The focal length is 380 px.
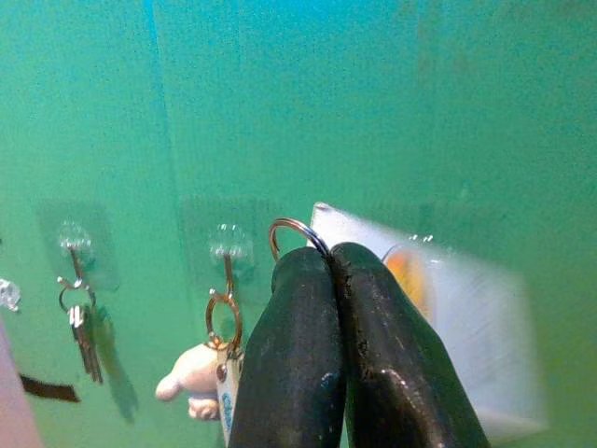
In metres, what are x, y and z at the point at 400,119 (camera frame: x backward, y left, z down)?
(-0.145, -0.039, -0.039)

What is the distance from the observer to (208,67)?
0.160 metres

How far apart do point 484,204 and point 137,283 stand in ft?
0.575

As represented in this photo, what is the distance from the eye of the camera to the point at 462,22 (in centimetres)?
13.0

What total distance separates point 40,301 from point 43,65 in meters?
0.141

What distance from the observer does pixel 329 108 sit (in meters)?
0.151

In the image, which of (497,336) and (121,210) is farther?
(121,210)

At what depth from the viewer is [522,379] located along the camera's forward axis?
15.0 cm

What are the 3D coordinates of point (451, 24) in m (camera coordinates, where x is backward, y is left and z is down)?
(-0.131, -0.053, -0.068)

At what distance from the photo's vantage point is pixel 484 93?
134 millimetres

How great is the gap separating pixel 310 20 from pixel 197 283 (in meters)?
0.132

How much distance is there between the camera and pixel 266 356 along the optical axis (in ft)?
0.199

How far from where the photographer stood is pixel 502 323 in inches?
5.80

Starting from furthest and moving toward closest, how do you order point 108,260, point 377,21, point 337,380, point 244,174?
point 108,260
point 244,174
point 377,21
point 337,380

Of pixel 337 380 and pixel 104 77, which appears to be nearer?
pixel 337 380

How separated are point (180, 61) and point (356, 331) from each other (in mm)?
144

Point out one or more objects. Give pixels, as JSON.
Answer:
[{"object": "metal key ring", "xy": [290, 231]}]

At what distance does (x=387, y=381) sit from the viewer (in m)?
0.057
